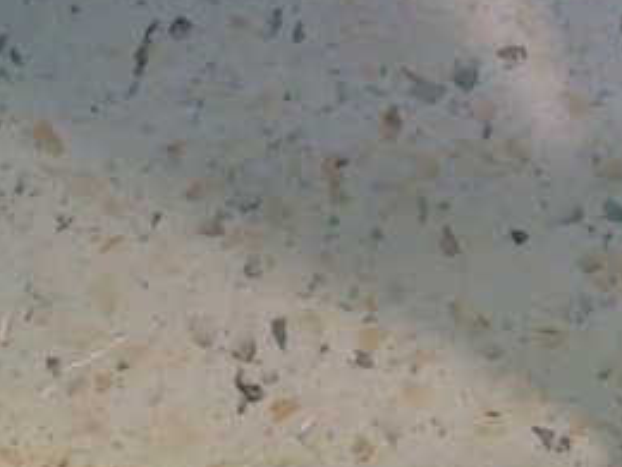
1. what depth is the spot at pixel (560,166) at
92 millimetres
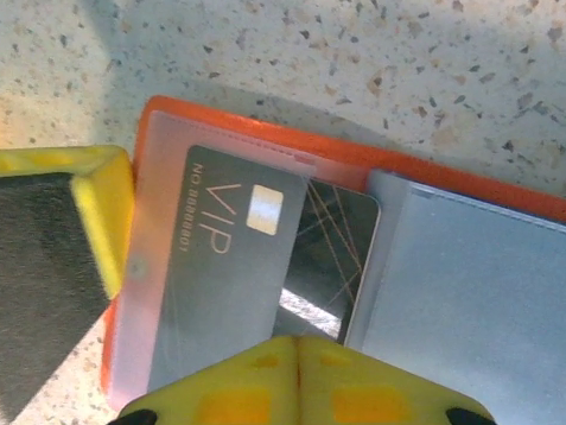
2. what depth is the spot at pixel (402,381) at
72 millimetres
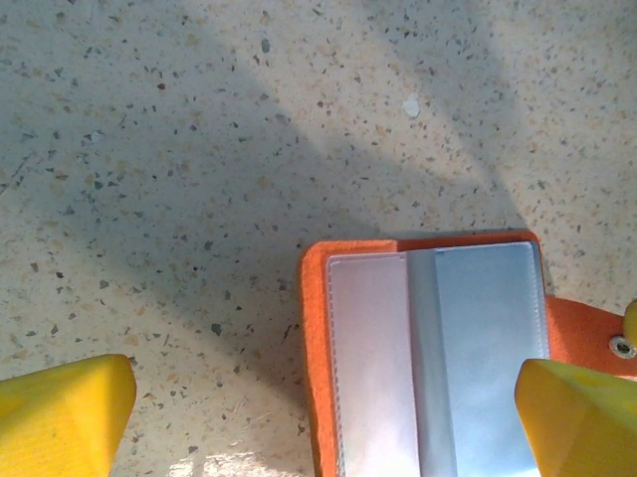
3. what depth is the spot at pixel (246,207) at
139 millimetres
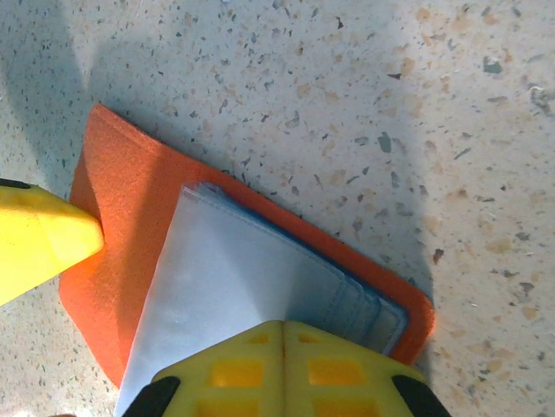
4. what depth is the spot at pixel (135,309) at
136 millimetres
